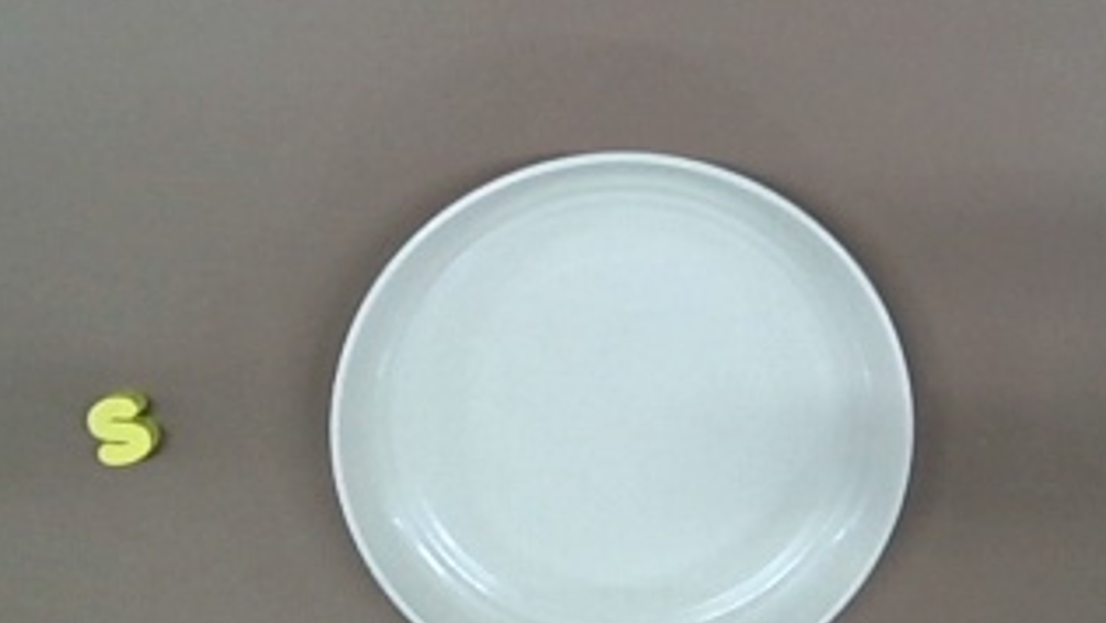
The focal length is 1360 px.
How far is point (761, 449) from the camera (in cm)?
48.4
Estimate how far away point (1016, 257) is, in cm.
48.1
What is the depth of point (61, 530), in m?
0.486
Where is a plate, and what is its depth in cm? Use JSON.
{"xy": [617, 421], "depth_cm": 48.2}
